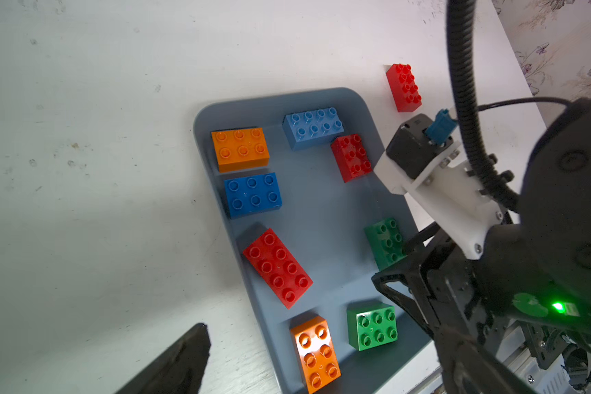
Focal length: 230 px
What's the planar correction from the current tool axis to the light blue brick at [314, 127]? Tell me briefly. It needs 1.2cm left and 4.2cm up.
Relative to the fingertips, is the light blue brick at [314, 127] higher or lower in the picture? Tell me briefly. The light blue brick at [314, 127] is higher in the picture.
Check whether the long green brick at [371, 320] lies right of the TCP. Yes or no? yes
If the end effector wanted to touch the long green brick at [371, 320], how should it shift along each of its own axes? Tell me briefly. You'd move 4.6cm right, 11.7cm down and 9.6cm forward.
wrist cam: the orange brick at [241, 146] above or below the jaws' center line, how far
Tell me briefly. Nudge it 3.4cm up.
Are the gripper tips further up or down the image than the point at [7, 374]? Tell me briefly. The gripper tips are further up in the image.
